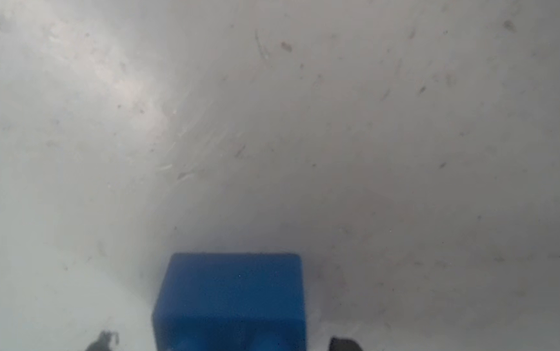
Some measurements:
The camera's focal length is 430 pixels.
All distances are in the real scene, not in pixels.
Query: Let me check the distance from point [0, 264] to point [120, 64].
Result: 6.0 centimeters
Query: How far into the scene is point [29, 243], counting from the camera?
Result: 9.8 centimeters
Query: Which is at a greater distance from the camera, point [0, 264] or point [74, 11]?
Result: point [0, 264]
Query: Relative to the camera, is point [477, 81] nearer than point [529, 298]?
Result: yes
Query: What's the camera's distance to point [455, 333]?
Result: 11.4 centimeters
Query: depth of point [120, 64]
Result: 8.0 centimeters
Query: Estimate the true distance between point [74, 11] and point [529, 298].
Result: 11.0 centimeters
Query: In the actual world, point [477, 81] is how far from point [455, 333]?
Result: 5.4 centimeters
